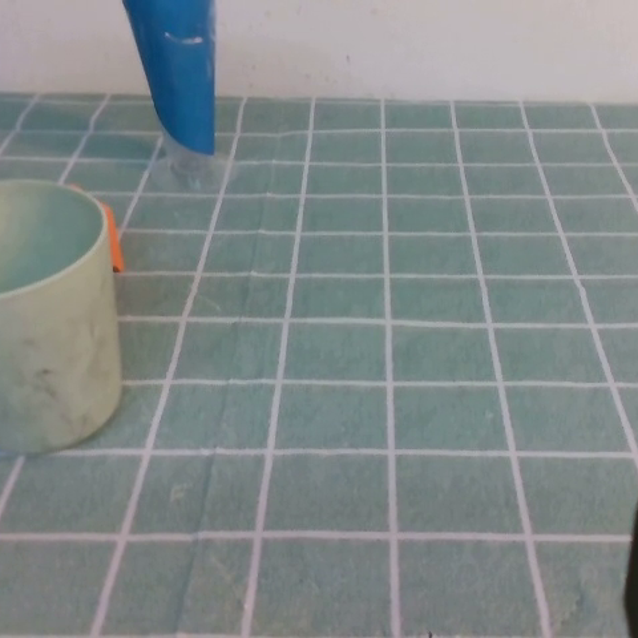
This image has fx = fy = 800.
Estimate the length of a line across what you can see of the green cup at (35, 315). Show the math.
Actual span ≈ 10.5 cm
Edges: (35, 181), (35, 452)
Span in pixels = 452 - 181 = 271 px
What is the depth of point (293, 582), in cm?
27.5
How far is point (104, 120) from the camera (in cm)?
54.8
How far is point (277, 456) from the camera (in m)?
0.318
